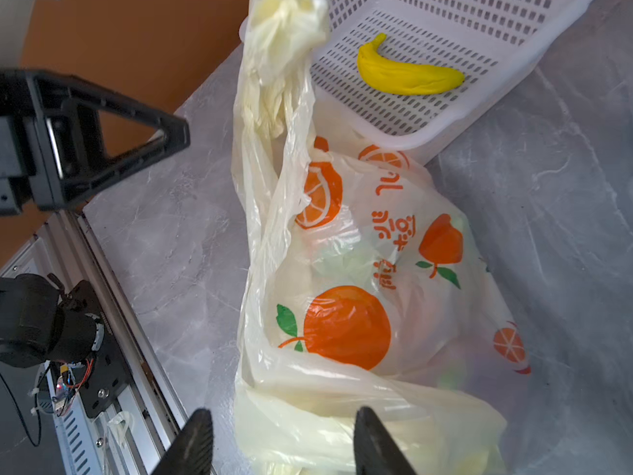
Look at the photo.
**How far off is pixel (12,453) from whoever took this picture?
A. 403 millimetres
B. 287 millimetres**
A

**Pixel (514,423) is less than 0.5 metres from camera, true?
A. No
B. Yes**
B

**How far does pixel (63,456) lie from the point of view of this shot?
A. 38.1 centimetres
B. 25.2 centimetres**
A

